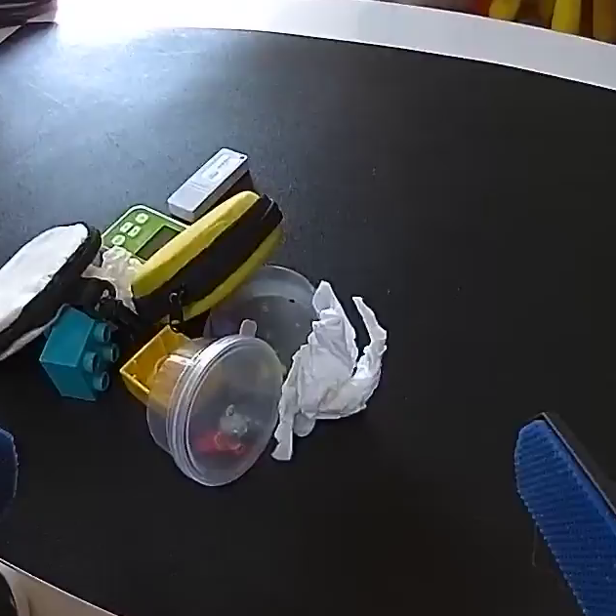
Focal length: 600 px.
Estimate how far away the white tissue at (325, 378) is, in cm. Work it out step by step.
Actual size ≈ 3.5 cm
Edge pixels: (290, 366), (371, 394)
Size in the image = √((371 - 290)² + (394 - 366)²) = 86 px
Depth = focal length · actual size / size in the image = 600 · 3.5 / 86 = 24.4 cm
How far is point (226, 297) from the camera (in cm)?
25.5
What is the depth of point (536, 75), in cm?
43.7
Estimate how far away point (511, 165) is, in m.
0.36
